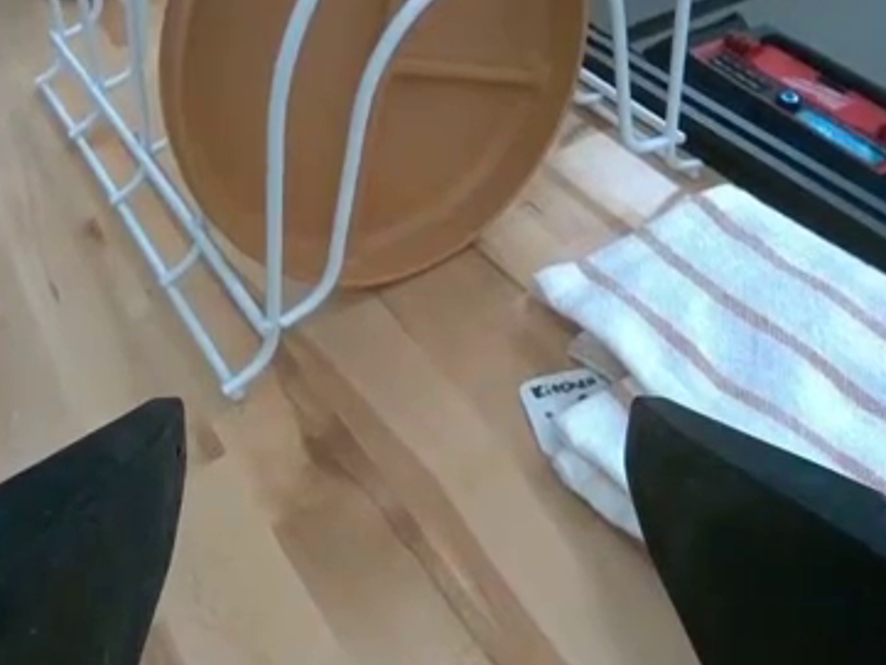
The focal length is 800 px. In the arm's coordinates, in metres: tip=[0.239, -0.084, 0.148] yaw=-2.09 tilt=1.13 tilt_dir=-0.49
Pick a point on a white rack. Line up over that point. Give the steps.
White rack: pixel (271, 315)
Going straight down, the gripper lands: below the picture
Gap right in the picture ≈ -0.052 m
Gap up in the picture ≈ 0.144 m
Picture right, in the arm's axes = (cos(yaw), sin(yaw)) = (cos(-2.09), sin(-2.09)) = (-0.496, -0.868)
Picture up, in the arm's axes = (-sin(yaw), cos(yaw)) = (0.868, -0.496)
Move = gap right × picture right + gap up × picture up = -0.052 × (-0.496, -0.868) + 0.144 × (0.868, -0.496) = (0.151, -0.026) m
New position = tip + move = (0.239, -0.084) + (0.151, -0.026) = (0.390, -0.110) m
Length of the move = √(0.151² + (-0.026)²) = 0.153 m
Lined up to begin with (within 0.02 m)? 0.153 ≥ 0.02, so no
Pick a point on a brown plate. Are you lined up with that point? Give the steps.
Brown plate: pixel (477, 84)
Going straight down, the gripper lands: below the picture
Gap right in the picture ≈ 0.032 m
Gap up in the picture ≈ 0.232 m
Picture right, in the arm's axes = (cos(yaw), sin(yaw)) = (cos(-2.09), sin(-2.09)) = (-0.496, -0.868)
Picture up, in the arm's axes = (-sin(yaw), cos(yaw)) = (0.868, -0.496)
Move = gap right × picture right + gap up × picture up = 0.032 × (-0.496, -0.868) + 0.232 × (0.868, -0.496) = (0.186, -0.143) m
New position = tip + move = (0.239, -0.084) + (0.186, -0.143) = (0.425, -0.227) m
Length of the move = √(0.186² + (-0.143)²) = 0.235 m
Lined up (within 0.02 m)? 0.235 ≥ 0.02, so no
